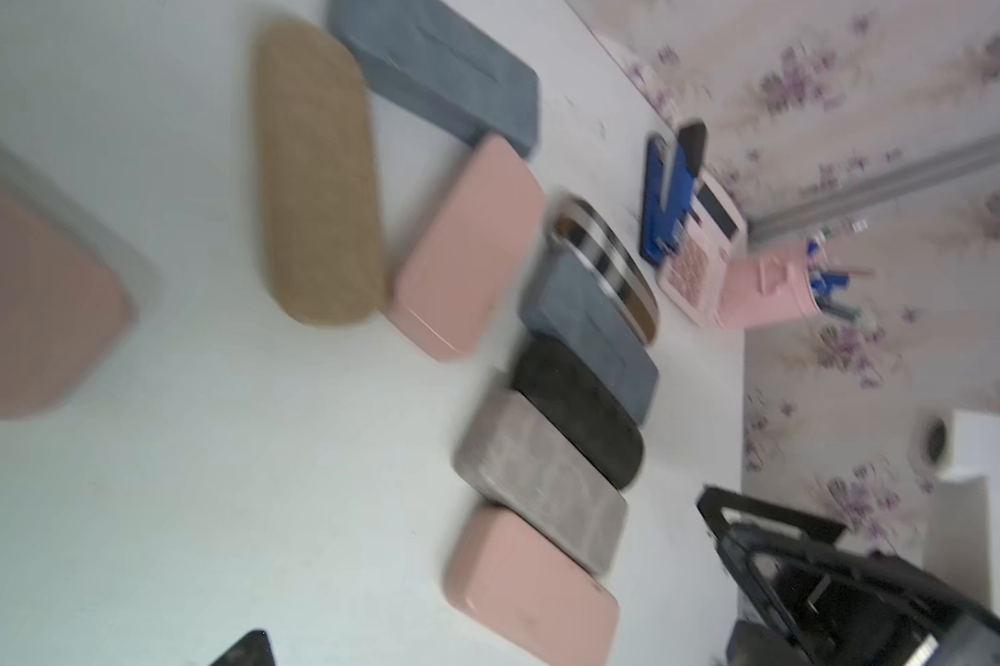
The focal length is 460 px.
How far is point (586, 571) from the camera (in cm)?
37.2
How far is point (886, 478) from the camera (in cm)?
60.8
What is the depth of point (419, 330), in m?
0.299
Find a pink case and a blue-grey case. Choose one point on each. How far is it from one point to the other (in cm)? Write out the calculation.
Pink case: at (517, 586), depth ~ 32.1 cm
Blue-grey case: at (430, 60), depth ~ 30.8 cm
Offset across the image ~ 33.8 cm
Depth offset = 32.1 - 30.8 = 1.3 cm
Distance = sqrt(offset across the image**2 + depth offset**2) = sqrt(33.8**2 + 1.3**2) = 33.8 cm
